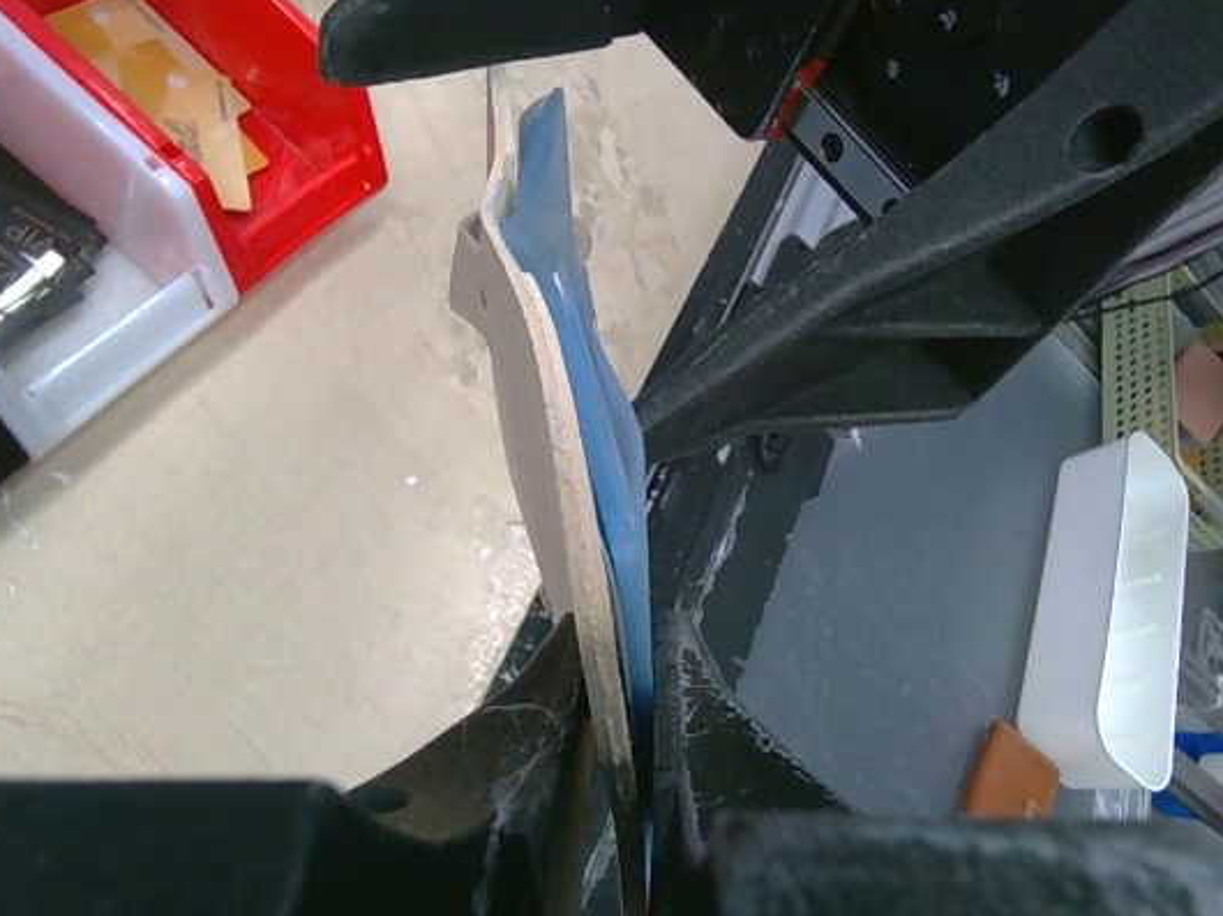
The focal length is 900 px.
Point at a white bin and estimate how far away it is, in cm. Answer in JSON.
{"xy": [1099, 688], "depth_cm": 70.4}
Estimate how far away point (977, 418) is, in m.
0.850
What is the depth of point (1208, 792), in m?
0.875
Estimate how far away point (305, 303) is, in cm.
49.8
